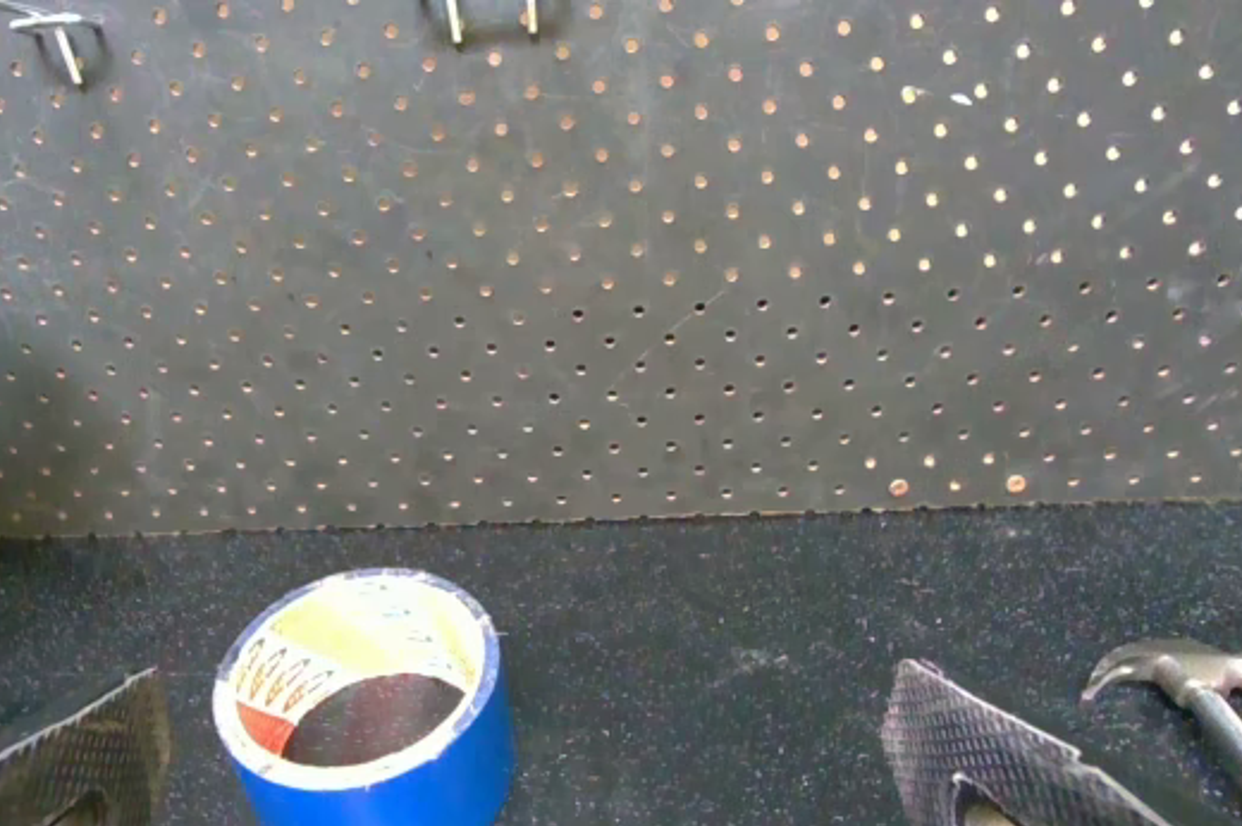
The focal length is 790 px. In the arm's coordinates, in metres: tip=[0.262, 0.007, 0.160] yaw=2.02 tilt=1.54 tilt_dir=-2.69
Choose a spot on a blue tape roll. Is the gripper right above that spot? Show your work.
Blue tape roll: pixel (366, 712)
Going straight down, the gripper lands: below the image
Error right in the image ≈ -0.076 m
Error up in the image ≈ 0.125 m
Image right, in the arm's axes = (cos(yaw), sin(yaw)) = (cos(2.02), sin(2.02)) = (-0.434, 0.901)
Image up, in the arm's axes = (-sin(yaw), cos(yaw)) = (-0.901, -0.434)
Move = error right × image right + error up × image up = -0.076 × (-0.434, 0.901) + 0.125 × (-0.901, -0.434) = (-0.080, -0.123) m
Target = tip + move = (0.262, 0.007) + (-0.080, -0.123) = (0.182, -0.116) m
Distance to move = √((-0.080)² + (-0.123)²) = 0.147 m
Lined up (within 0.02 m)? 0.147 ≥ 0.02, so no
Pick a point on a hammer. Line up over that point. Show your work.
Hammer: pixel (1202, 693)
Going straight down, the gripper lands: below the image
Error right in the image ≈ 0.203 m
Error up in the image ≈ 0.108 m
Image right, in the arm's axes = (cos(yaw), sin(yaw)) = (cos(2.02), sin(2.02)) = (-0.434, 0.901)
Image up, in the arm's axes = (-sin(yaw), cos(yaw)) = (-0.901, -0.434)
Move = error right × image right + error up × image up = 0.203 × (-0.434, 0.901) + 0.108 × (-0.901, -0.434) = (-0.185, 0.136) m
Target = tip + move = (0.262, 0.007) + (-0.185, 0.136) = (0.077, 0.143) m
Distance to move = √((-0.185)² + 0.136²) = 0.230 m
Lined up to begin with (within 0.02 m)? 0.230 ≥ 0.02, so no
